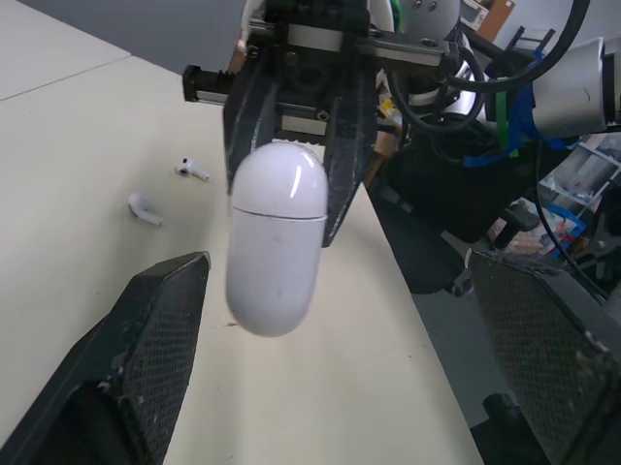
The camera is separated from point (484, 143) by 32 centimeters.
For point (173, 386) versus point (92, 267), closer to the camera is point (173, 386).
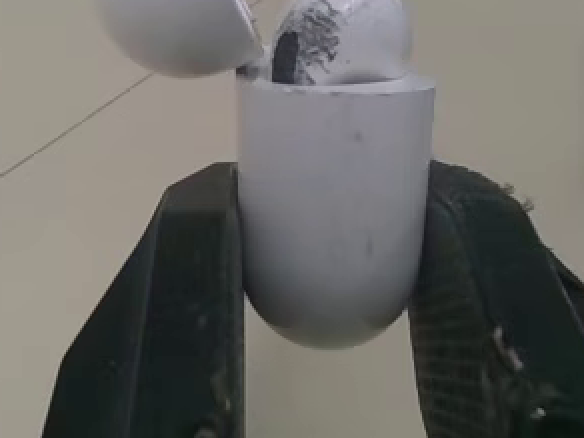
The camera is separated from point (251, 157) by 8 centimeters.
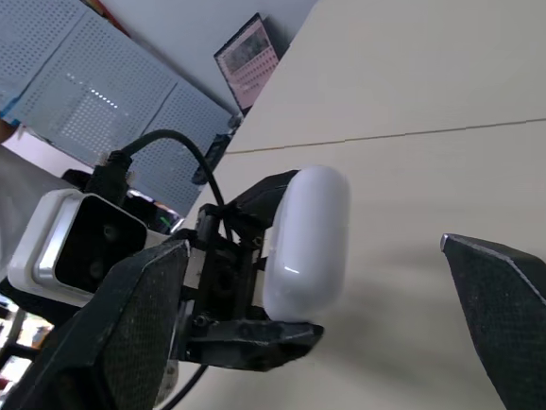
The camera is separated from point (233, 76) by 119 centimeters.
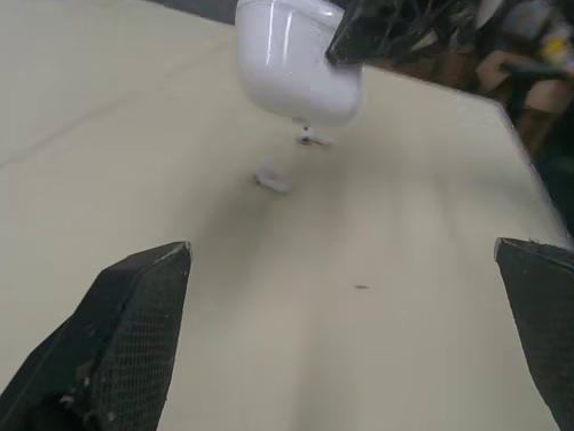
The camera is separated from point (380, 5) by 18 centimeters.
